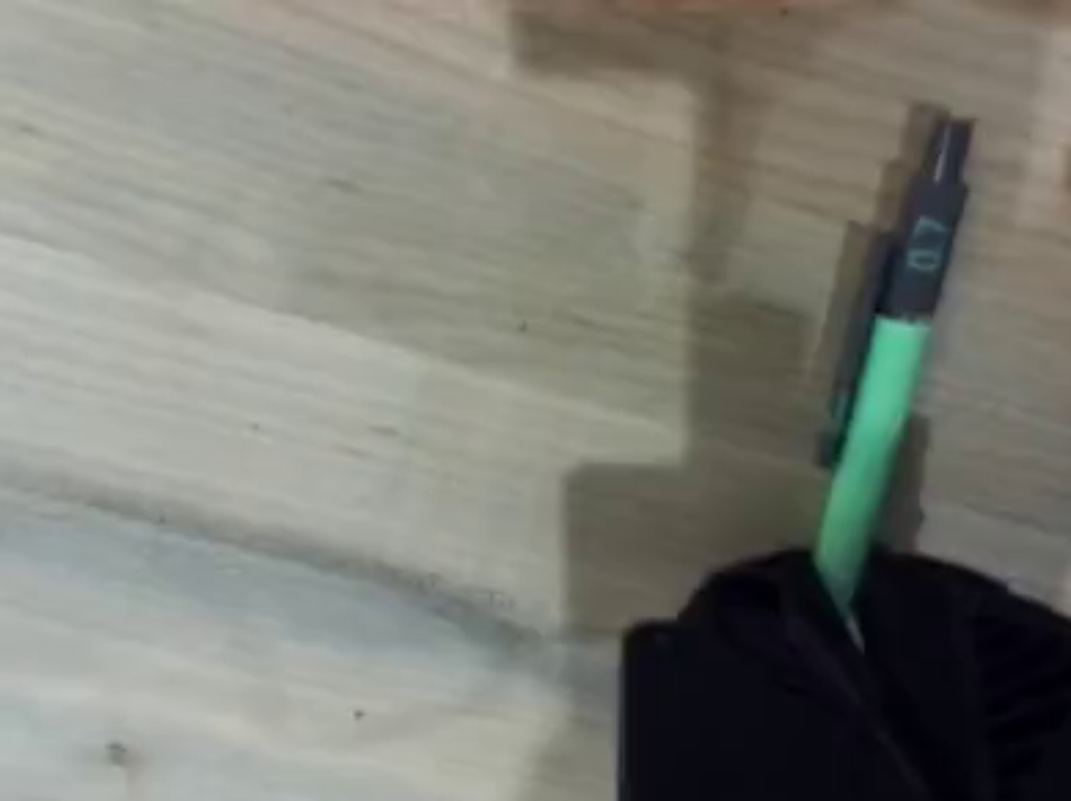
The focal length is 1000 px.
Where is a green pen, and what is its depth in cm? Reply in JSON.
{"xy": [907, 271], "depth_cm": 17.4}
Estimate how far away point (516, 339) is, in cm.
18.5
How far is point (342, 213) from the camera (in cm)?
17.3
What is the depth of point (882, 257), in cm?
17.9
